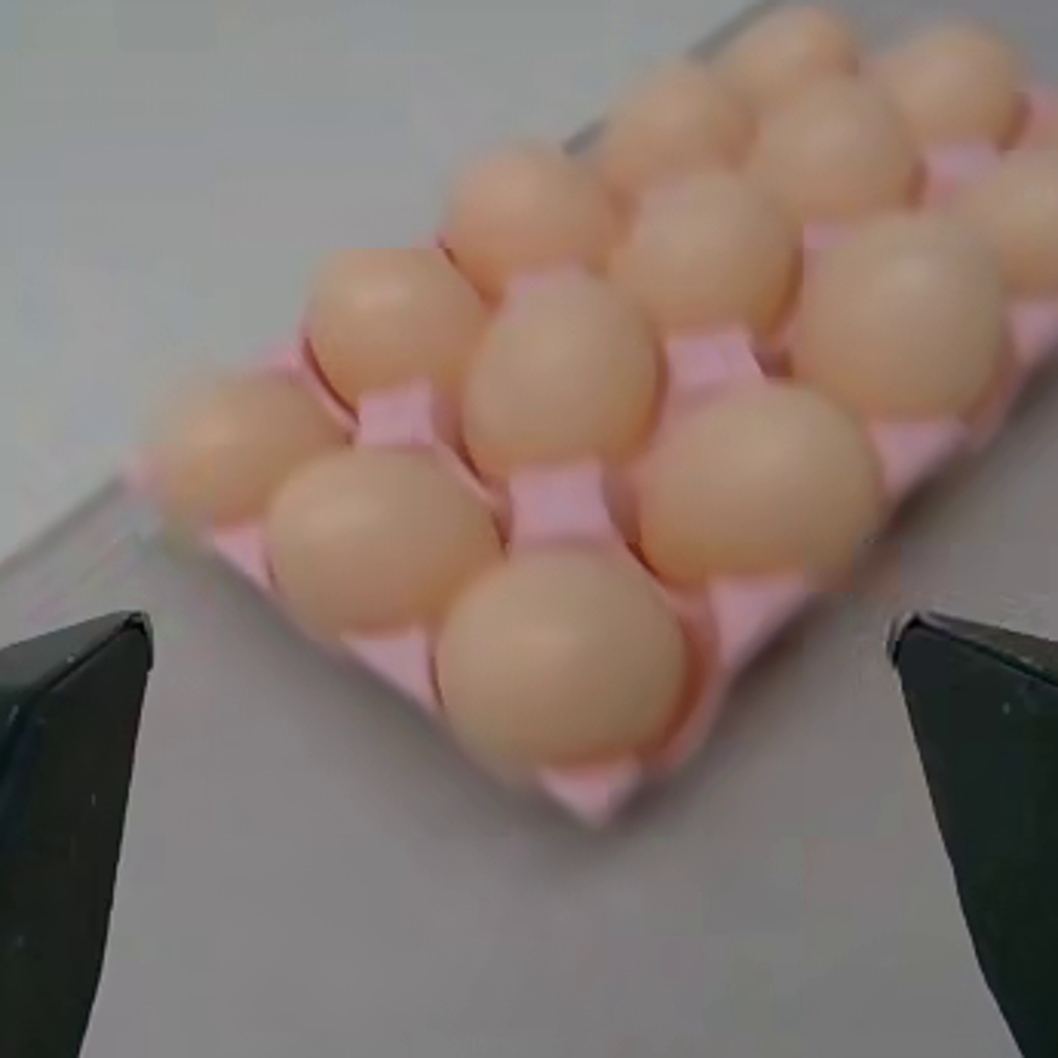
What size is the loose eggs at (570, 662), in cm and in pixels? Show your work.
Actual size ≈ 4.2 cm
Edge pixels: (434, 667), (691, 659)
Size in pixels = √((691 - 434)² + (667 - 659)²) = 257 px
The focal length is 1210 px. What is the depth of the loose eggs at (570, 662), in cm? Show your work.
Depth = focal length × actual size / size in pixels = 1210 × 4.2 / 257 = 19.8 cm
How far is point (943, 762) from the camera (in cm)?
9.6
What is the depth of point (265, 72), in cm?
45.9
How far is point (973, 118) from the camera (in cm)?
27.8
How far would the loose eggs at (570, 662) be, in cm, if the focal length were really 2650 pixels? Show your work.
Depth = focal length × actual size / size in pixels = 2650 × 4.2 / 257 = 43.3 cm
